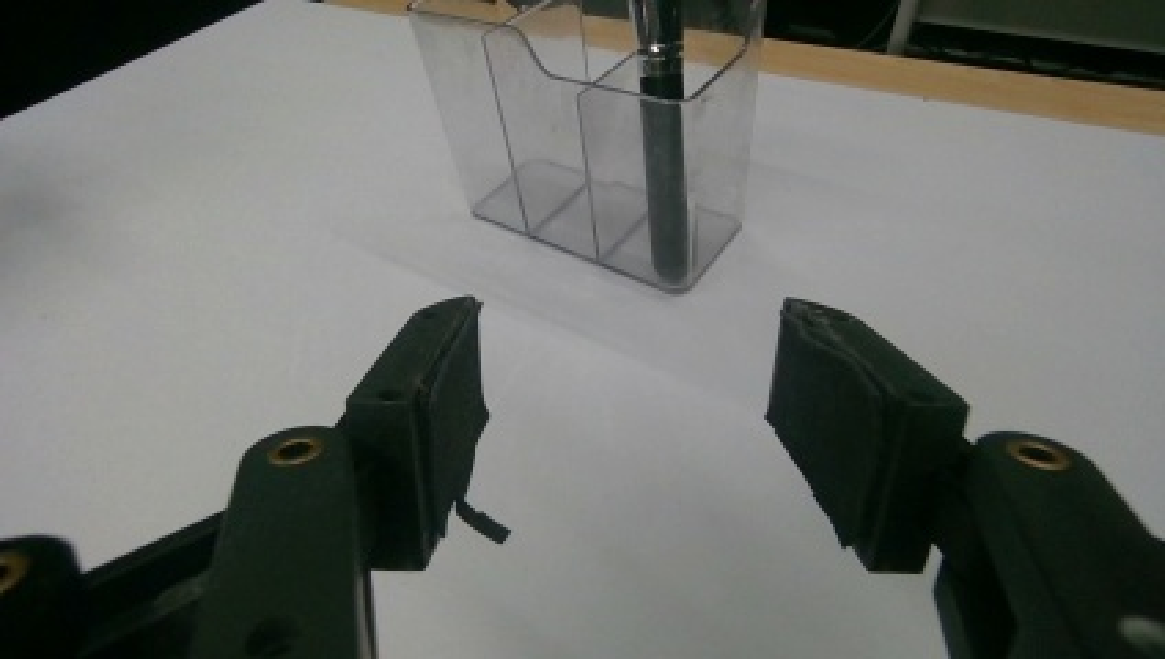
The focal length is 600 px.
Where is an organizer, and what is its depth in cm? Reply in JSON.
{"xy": [531, 64], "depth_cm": 20.9}
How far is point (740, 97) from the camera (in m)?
0.22
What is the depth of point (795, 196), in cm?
29.1
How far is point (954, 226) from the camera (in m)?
0.27
